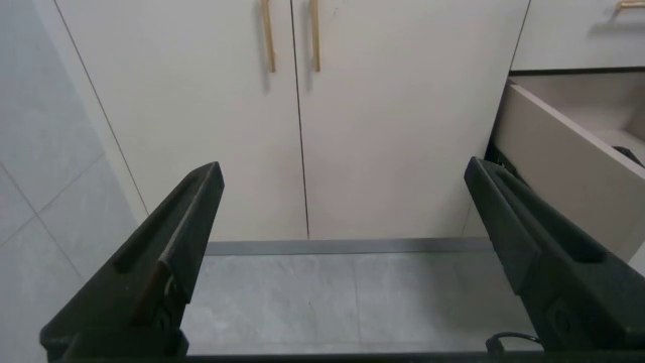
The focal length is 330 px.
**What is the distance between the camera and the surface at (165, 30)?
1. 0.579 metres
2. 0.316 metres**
1

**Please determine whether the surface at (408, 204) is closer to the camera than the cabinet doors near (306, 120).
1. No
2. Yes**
1

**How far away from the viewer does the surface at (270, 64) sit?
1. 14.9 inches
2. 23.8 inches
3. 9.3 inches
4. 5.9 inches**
2

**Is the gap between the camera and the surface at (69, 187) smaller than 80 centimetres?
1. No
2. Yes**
2

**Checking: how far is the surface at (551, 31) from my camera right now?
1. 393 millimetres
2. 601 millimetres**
2

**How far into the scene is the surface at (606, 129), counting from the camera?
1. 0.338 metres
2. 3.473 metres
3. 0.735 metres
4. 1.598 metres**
3

